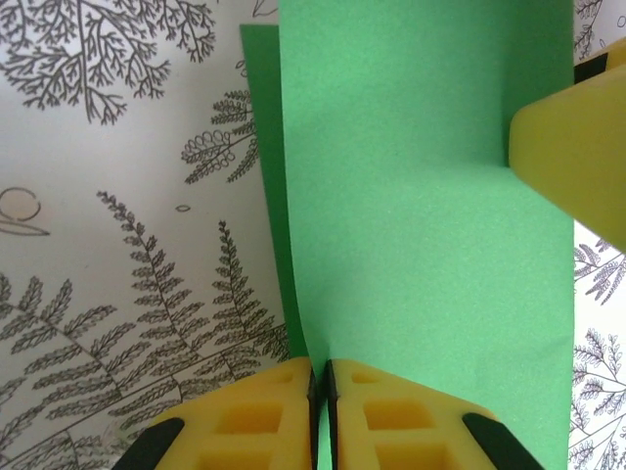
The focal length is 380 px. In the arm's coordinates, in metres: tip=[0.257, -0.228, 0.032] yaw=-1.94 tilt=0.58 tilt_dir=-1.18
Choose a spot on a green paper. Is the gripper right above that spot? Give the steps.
Green paper: at (433, 261)
Going straight down, the gripper lands at: (294, 350)
Gap right in the image ≈ 0.033 m
Gap up in the image ≈ 0.026 m
Image right, in the arm's axes = (cos(yaw), sin(yaw)) = (cos(-1.94), sin(-1.94)) = (-0.361, -0.933)
Image up, in the arm's axes = (-sin(yaw), cos(yaw)) = (0.933, -0.361)
Move = gap right × image right + gap up × image up = 0.033 × (-0.361, -0.933) + 0.026 × (0.933, -0.361) = (0.012, -0.040) m
New position = tip + move = (0.257, -0.228) + (0.012, -0.040) = (0.269, -0.268) m
Distance to move = √(0.012² + (-0.040)²) = 0.042 m
Lined up (within 0.02 m)? 0.042 ≥ 0.02, so no
